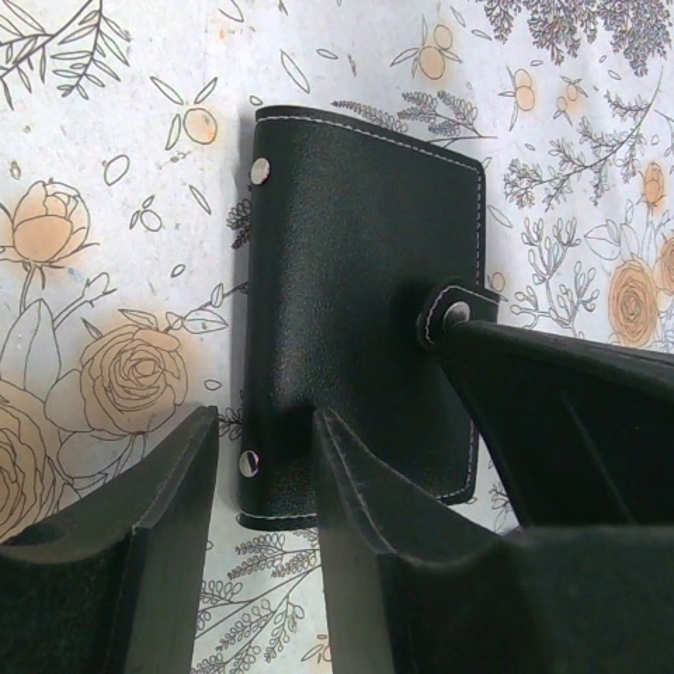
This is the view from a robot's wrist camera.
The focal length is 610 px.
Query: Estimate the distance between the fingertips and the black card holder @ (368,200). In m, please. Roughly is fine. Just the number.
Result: 0.06
